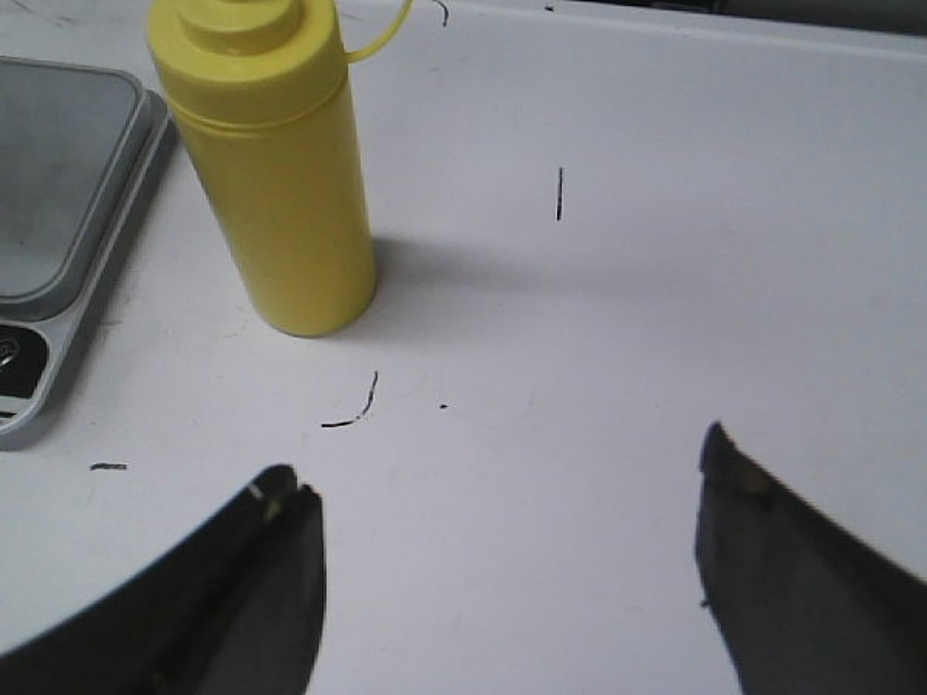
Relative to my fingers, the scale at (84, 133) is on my left.
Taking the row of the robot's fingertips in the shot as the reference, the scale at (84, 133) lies above it.
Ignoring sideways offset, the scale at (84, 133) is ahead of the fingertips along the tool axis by 289 mm.
